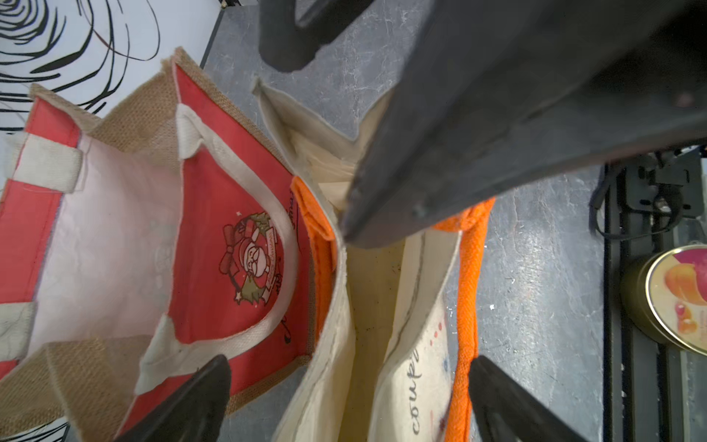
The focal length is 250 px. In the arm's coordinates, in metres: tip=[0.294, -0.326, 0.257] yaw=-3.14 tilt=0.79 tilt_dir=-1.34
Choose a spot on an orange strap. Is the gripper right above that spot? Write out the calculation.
Orange strap: at (315, 226)
Where the gripper would land: (393, 319)
Error right in the picture ~ -0.025 m
Error up in the picture ~ 0.058 m
Picture right, in the arm's axes = (cos(yaw), sin(yaw)) = (cos(-3.14), sin(-3.14)) = (-1.000, -0.002)
Picture up, in the arm's axes = (-sin(yaw), cos(yaw)) = (0.002, -1.000)
Move = error right * picture right + error up * picture up = -0.025 * (-1.000, -0.002) + 0.058 * (0.002, -1.000) = (0.025, -0.058) m
New position = tip + move = (0.294, -0.326) + (0.025, -0.058) = (0.319, -0.384) m
Distance to move = sqrt(0.025**2 + (-0.058)**2) = 0.063 m
Lined up (within 0.02 m)? 0.063 >= 0.02, so no
